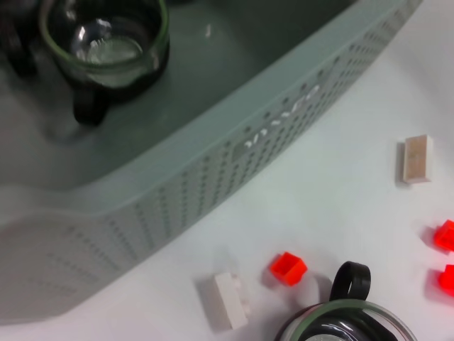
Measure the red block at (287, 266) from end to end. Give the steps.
Actual size ≈ 1.8 cm
Opposite edges: (279, 258), (300, 280)
Size in pixels = sqrt((300 - 279)^2 + (280 - 258)^2) = 30 px
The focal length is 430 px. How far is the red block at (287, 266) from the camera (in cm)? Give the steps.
Distance from the camera = focal length * actual size / size in pixels = 430 * 1.8 / 30 = 25.8 cm
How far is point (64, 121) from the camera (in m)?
0.287
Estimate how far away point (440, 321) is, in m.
0.270
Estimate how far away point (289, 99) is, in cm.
17.6
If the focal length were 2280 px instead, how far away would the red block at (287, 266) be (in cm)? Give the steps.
Distance from the camera = focal length * actual size / size in pixels = 2280 * 1.8 / 30 = 136.8 cm
